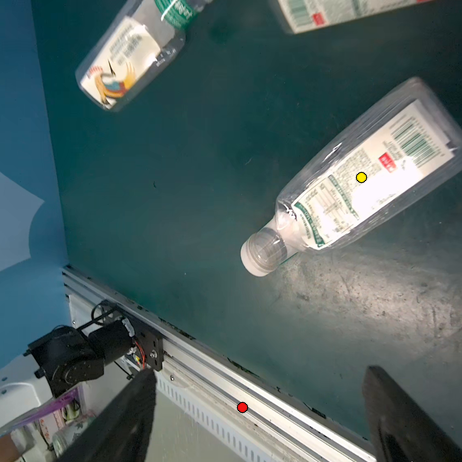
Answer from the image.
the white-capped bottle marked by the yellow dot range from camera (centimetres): 18.4
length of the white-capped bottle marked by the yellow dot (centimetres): 19.7
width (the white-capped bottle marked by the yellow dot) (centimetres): 6.5
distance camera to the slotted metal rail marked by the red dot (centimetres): 38.6
